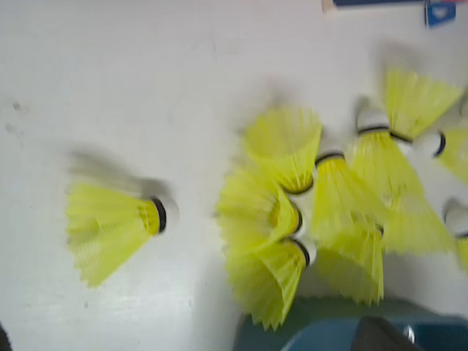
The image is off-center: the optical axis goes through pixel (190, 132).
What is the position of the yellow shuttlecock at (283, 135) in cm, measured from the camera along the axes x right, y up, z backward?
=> (7.9, -0.2, -29.5)
